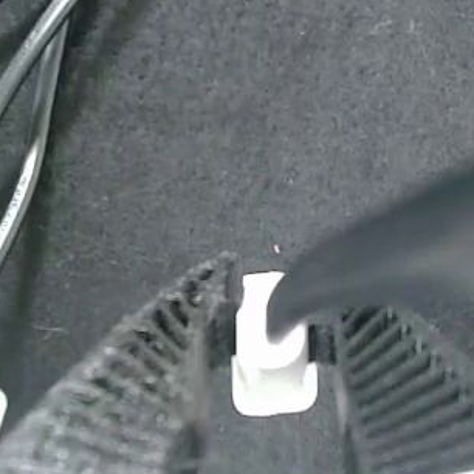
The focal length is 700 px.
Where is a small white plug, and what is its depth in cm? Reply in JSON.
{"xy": [270, 364], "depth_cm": 11.7}
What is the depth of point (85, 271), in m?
0.168
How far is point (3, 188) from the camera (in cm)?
17.1
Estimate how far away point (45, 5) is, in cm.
17.4
